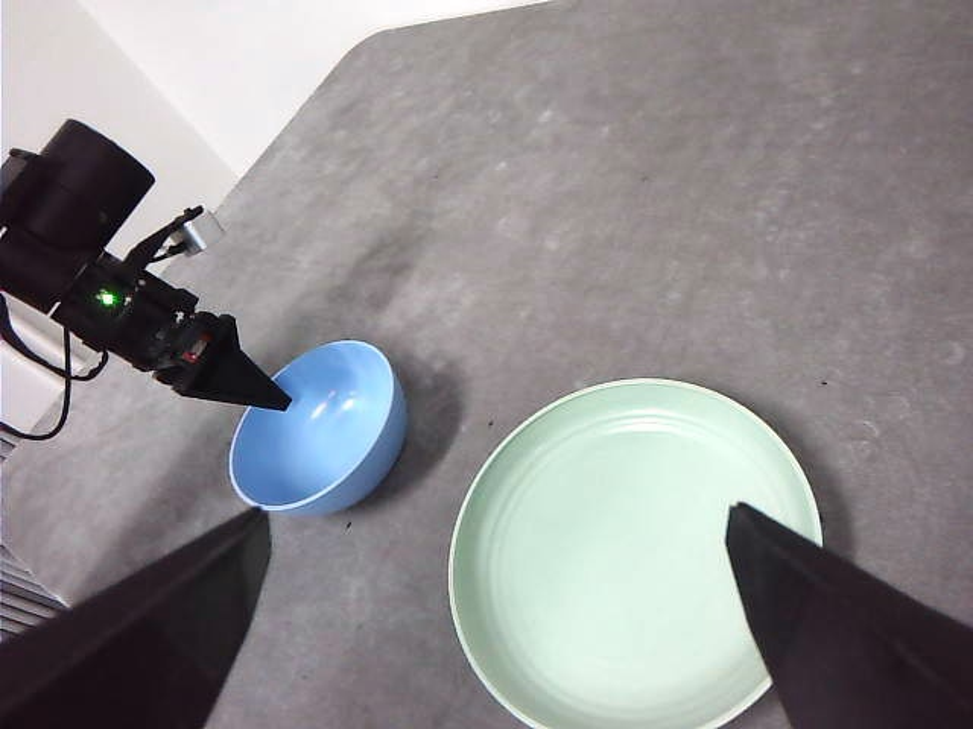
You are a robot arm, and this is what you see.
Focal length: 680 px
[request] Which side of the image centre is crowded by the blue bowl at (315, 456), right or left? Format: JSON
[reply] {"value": "left"}
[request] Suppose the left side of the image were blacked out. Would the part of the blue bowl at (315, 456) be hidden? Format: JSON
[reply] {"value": "yes"}
